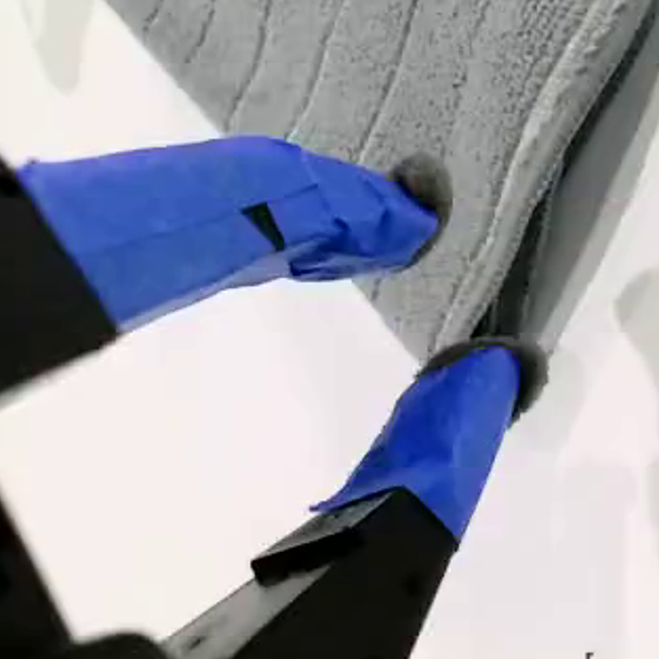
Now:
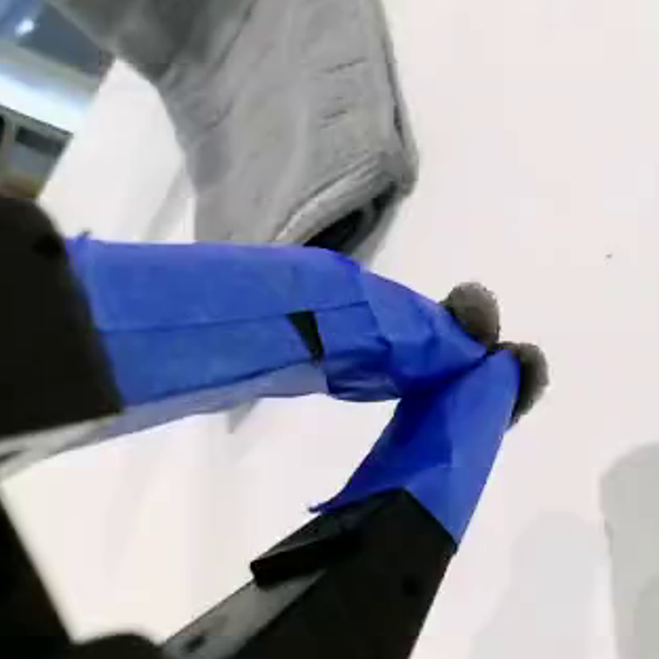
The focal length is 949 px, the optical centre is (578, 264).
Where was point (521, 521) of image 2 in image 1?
out of view
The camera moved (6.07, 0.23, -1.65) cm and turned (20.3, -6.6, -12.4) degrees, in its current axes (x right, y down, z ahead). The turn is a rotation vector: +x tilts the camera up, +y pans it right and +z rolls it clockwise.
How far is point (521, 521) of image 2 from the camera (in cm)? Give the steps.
Same point in image 1: out of view, so can't triangulate
Estimated depth ~ 17.0 cm
